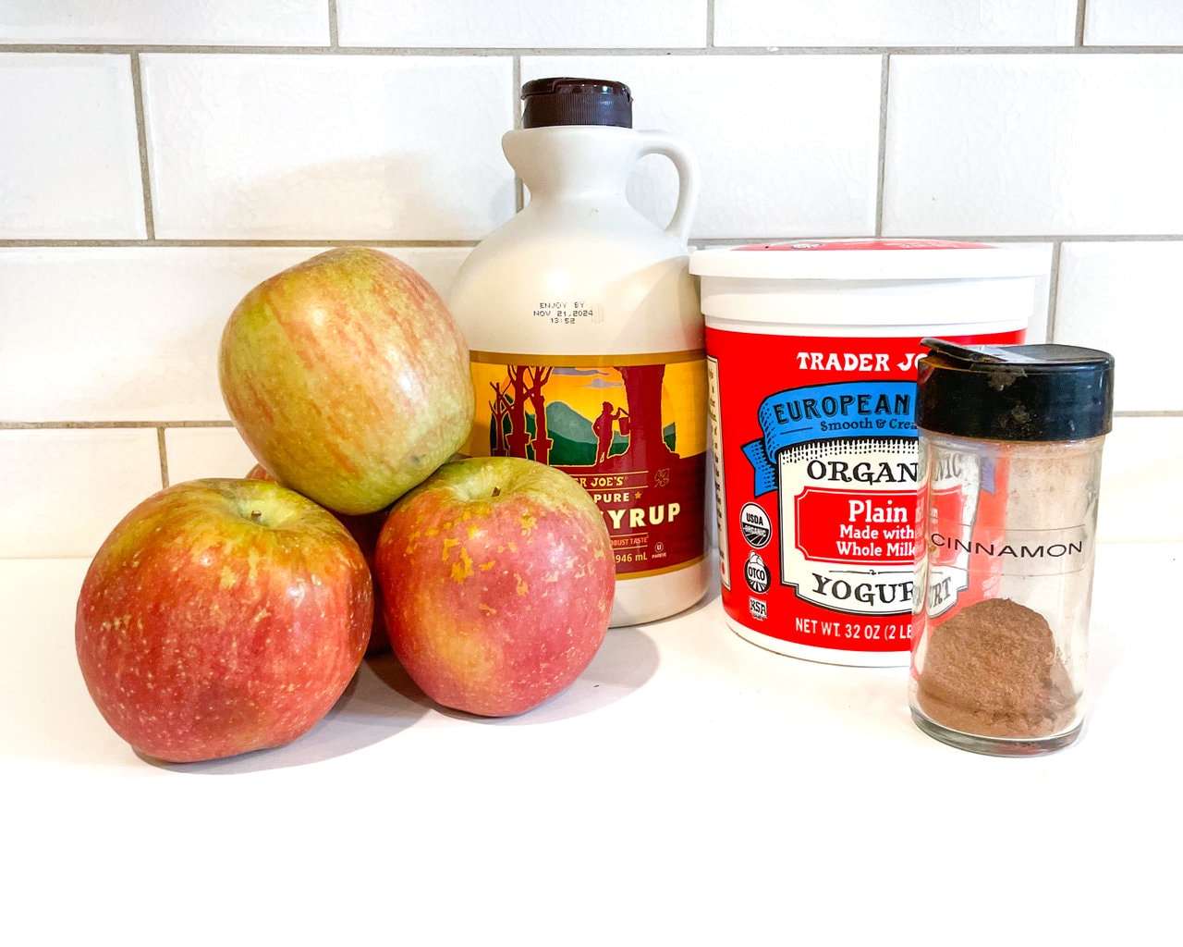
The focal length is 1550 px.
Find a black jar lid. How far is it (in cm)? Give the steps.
Position in the image: (1015, 391)
Edge pixels: (918, 388), (1112, 393)
Size in the image = sqrt((1112 - 918)**2 + (393 - 388)**2) = 194 px
Real size ~ 5.4 cm
Distance = focal length * real size / size in the image = 1550 * 5.4 / 194 = 43.1 cm
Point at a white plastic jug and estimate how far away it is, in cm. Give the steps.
Position in the image: (595, 335)
Edge pixels: (548, 79), (647, 620)
Size in the image = sqrt((647 - 548)**2 + (620 - 79)**2) = 550 px
Real size ~ 19.1 cm
Distance = focal length * real size / size in the image = 1550 * 19.1 / 550 = 53.8 cm
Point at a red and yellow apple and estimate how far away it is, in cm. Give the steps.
Position in the image: (222, 620)
Edge pixels: (93, 700), (351, 539)
Size in the image = sqrt((351 - 93)**2 + (700 - 539)**2) = 304 px
Real size ~ 8.7 cm
Distance = focal length * real size / size in the image = 1550 * 8.7 / 304 = 44.4 cm
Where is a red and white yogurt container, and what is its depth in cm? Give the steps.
Position in the image: (835, 424)
Edge pixels: (782, 651), (878, 239)
Size in the image = sqrt((878 - 782)**2 + (651 - 239)**2) = 423 px
Real size ~ 13.8 cm
Distance = focal length * real size / size in the image = 1550 * 13.8 / 423 = 50.6 cm
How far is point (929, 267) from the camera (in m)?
0.479
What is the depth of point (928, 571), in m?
0.474
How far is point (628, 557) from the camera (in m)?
0.552
